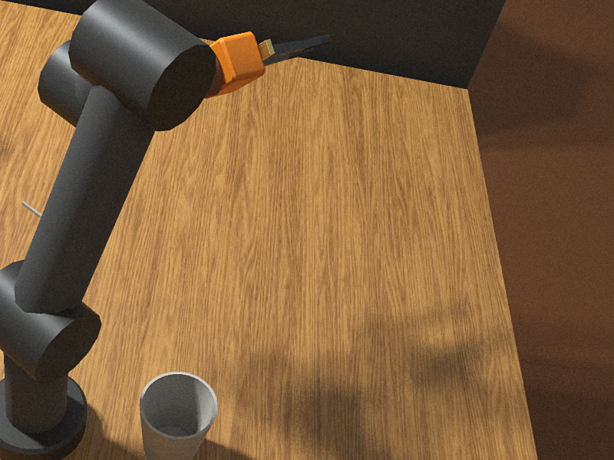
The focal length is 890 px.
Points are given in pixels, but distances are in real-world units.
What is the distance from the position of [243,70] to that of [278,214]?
0.408 m

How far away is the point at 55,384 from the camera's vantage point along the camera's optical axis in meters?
0.878

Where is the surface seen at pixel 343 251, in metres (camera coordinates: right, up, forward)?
(0.051, -0.030, 1.252)

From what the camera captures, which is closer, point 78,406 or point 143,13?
point 143,13

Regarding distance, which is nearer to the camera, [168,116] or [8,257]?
[168,116]

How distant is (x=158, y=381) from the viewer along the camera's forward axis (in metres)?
0.940

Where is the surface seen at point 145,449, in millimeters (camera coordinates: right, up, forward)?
(-173, -236, 955)

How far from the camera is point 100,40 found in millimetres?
696

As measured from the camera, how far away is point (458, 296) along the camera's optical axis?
1241mm

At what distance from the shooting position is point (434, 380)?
113.2 centimetres

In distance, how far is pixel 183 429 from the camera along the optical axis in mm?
999

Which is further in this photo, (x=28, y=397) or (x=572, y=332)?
(x=572, y=332)

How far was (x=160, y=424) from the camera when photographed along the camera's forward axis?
99.1 centimetres

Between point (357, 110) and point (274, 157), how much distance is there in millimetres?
204

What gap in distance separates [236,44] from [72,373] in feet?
1.394

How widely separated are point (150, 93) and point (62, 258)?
184 mm

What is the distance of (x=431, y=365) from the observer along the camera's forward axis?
114.8 centimetres
